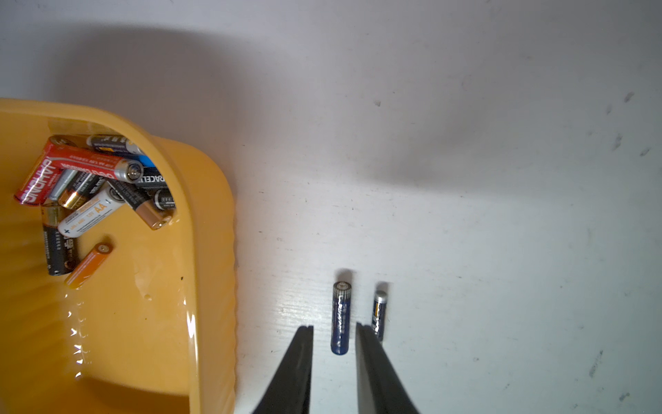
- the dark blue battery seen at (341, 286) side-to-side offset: right: 0.7 centimeters
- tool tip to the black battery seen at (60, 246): 21.2 centimeters
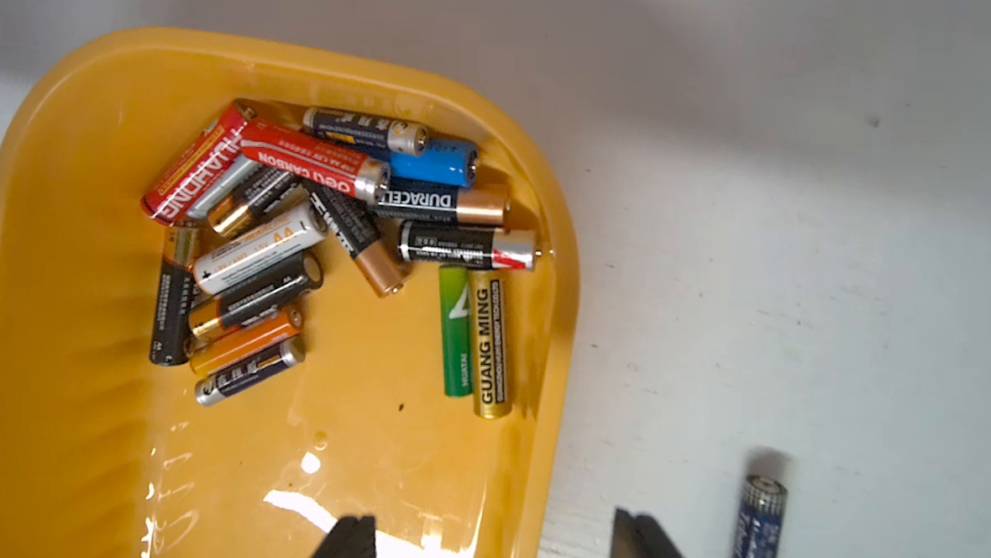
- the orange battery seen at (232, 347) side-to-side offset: left: 9.4 centimeters
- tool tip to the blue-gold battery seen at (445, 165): 11.2 centimeters
